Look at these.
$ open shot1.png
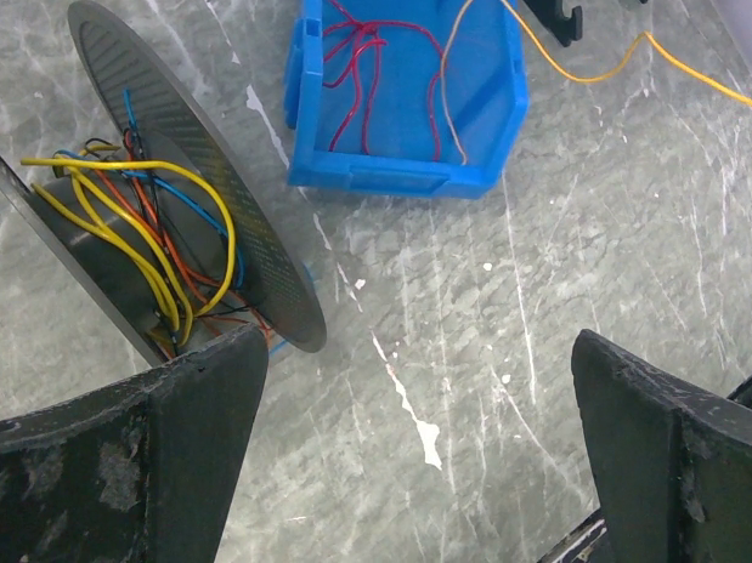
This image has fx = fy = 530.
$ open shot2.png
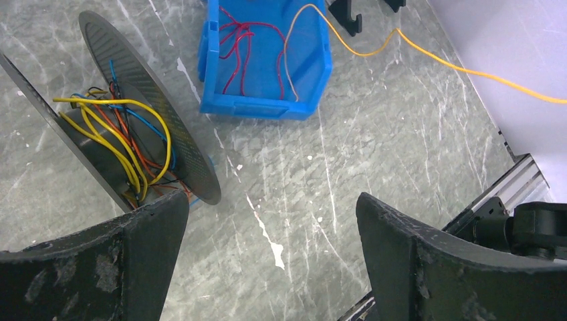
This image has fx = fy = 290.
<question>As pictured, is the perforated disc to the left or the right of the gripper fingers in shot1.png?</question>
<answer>left</answer>
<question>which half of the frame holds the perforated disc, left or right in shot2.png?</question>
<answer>left</answer>
